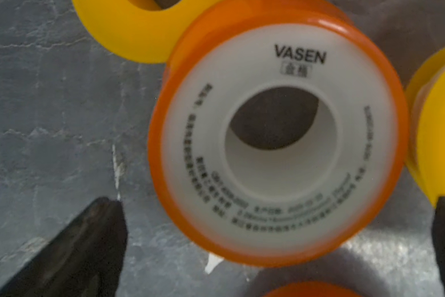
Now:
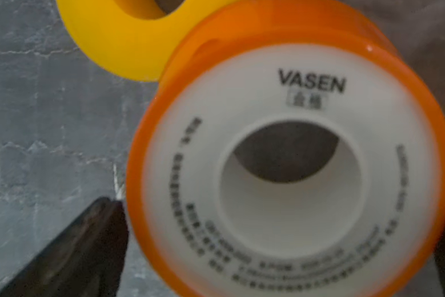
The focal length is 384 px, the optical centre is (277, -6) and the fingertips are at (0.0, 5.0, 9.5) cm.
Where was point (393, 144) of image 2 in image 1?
[362, 105]
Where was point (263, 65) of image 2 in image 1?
[263, 41]
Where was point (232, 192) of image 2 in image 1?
[233, 149]
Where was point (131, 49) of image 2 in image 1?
[140, 36]
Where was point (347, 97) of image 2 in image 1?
[327, 67]
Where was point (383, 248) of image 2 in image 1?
[353, 191]
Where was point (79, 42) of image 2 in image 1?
[92, 30]
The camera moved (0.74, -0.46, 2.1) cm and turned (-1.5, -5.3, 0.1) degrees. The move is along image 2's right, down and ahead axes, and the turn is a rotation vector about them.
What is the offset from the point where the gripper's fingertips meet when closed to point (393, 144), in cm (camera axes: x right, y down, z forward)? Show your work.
In image 1: (362, 105)
Lens distortion: small
With the camera's turn undone = (362, 105) rotated by (1.5, 5.3, -0.1) degrees = (400, 97)
Parallax in y = 97 - 144 = -47 px
Pixels from centre = 97 - (-6) = 103 px
Depth = (focal length * move down - pixels from centre * move ahead) / parallax = (384 * (-0.46) - 103 * 2.1) / (-47) = (-176.64 - 216.3) / (-47) = -392.94 / (-47) = 8.4 cm
Right of the camera ≈ 2.5 cm
Down from the camera ≈ 3.0 cm
Offset = (right, down, depth) - fingertips = (2.5, 3.0, 8.4) - (0.0, 5.0, 9.5) = (2.5, -2.0, -1.1) cm
Is that point where the fingertips would close? no
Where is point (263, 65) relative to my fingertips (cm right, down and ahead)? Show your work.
In image 1: (263, 41)
Lens distortion: small
With the camera's turn undone = (263, 41) rotated by (1.5, 5.3, -0.1) degrees = (299, 31)
Parallax in x = 299 - 263 = 36 px
Pixels from centre = 299 - 277 = 22 px
Depth = (focal length * move right - pixels from centre * move ahead) / parallax = (384 * 0.74 - 22 * 2.1) / 36 = (284.16 - 46.2) / 36 = 237.96 / 36 = 6.6 cm
Right of the camera = (x - centre x) * depth / focal length = (263 - 277) * 6.6 / 384 = -0.2 cm
Down from the camera = (y - centre y) * depth / focal length = (65 - (-6)) * 6.6 / 384 = 1.2 cm
Offset = (right, down, depth) - fingertips = (-0.2, 1.2, 6.6) - (0.0, 5.0, 9.5) = (-0.2, -3.8, -2.9) cm
Is that point where the fingertips would close? no
